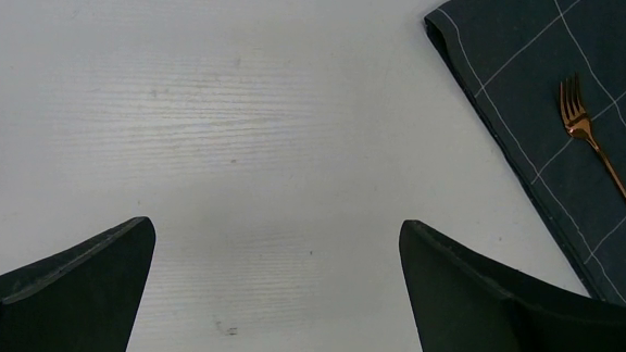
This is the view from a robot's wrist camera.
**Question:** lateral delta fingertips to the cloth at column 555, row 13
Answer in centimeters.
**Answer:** 22.1 centimeters right

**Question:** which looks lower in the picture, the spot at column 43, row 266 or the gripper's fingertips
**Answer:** the spot at column 43, row 266

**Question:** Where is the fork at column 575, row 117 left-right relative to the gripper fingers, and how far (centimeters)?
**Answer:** 24.3 centimeters right

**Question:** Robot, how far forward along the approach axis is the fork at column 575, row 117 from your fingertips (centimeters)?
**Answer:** approximately 18.4 centimeters

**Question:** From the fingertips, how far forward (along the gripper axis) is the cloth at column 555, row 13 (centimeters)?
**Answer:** approximately 24.4 centimeters

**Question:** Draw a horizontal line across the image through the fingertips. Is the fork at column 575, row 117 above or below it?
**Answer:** above

